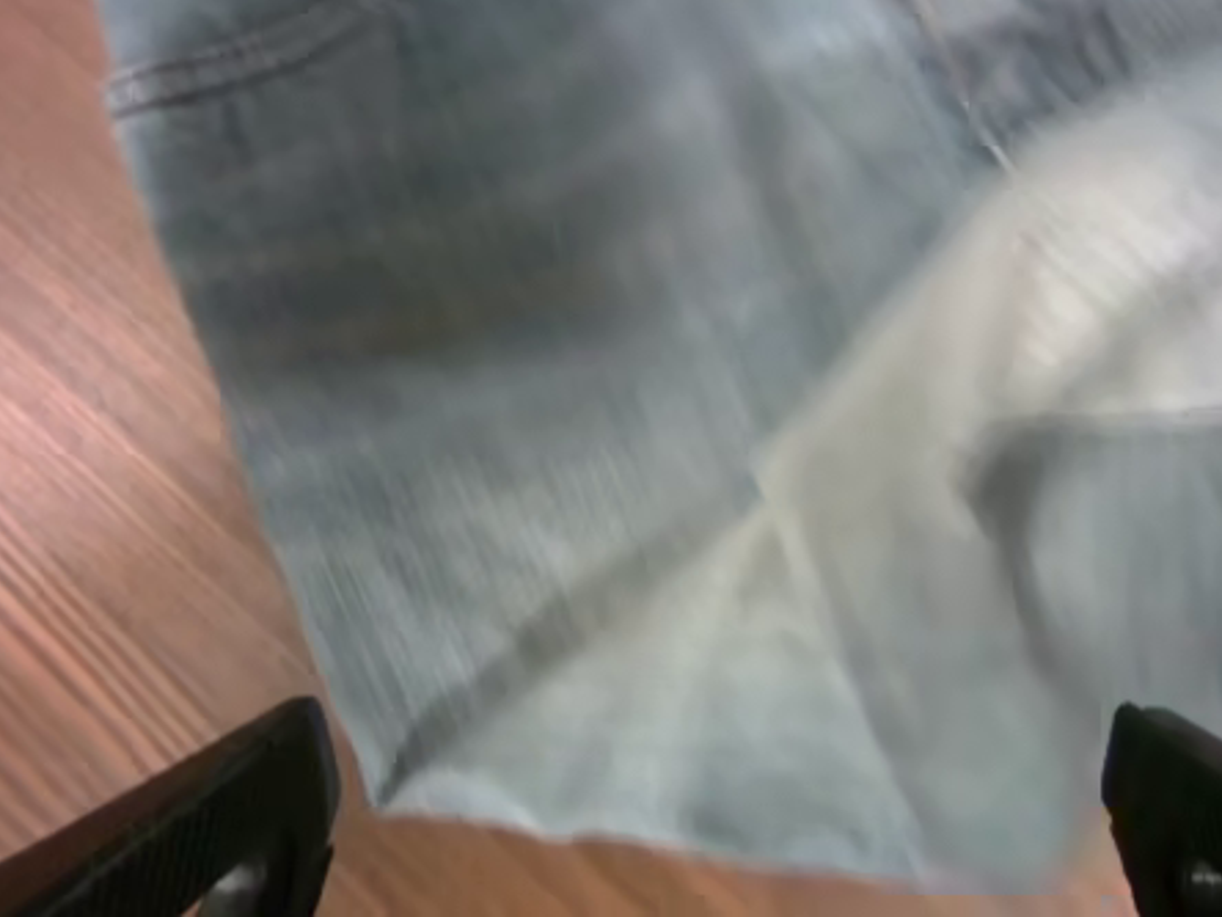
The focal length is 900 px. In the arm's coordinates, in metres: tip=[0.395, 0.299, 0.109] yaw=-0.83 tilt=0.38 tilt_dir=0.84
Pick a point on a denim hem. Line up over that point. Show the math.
Denim hem: pixel (694, 615)
Spot straight below the gripper: (760, 544)
Offset right in the picture ≈ -0.016 m
Offset up in the picture ≈ -0.017 m
Picture right, in the arm's axes = (cos(yaw), sin(yaw)) = (cos(-0.83), sin(-0.83)) = (0.675, -0.738)
Picture up, in the arm's axes = (-sin(yaw), cos(yaw)) = (0.738, 0.675)
Move = offset right * picture right + offset up * picture up = -0.016 * (0.675, -0.738) + (-0.017) * (0.738, 0.675) = (-0.023, 0.000) m
Goal = tip + move = (0.395, 0.299) + (-0.023, 0.000) = (0.372, 0.299) m
Distance to move = sqrt((-0.023)^2 + 0.000^2) = 0.023 m
Lined up before moving (within 0.02 m)? 0.023 >= 0.02, so no
